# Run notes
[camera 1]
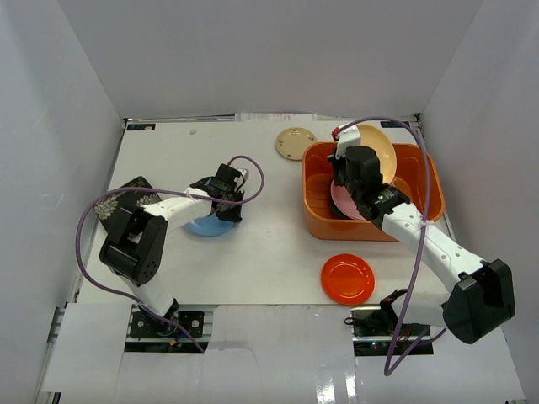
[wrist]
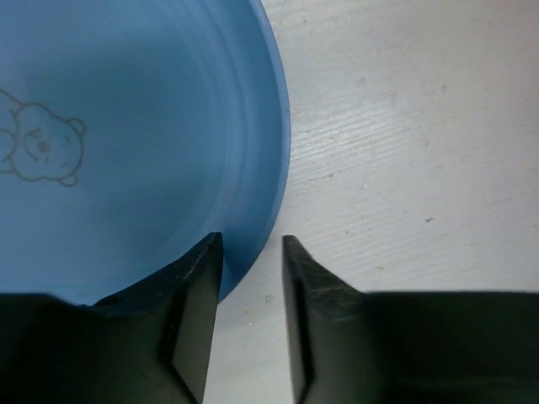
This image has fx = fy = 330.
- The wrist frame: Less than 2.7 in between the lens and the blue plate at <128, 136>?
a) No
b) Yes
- a)
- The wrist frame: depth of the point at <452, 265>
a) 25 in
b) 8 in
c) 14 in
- b)
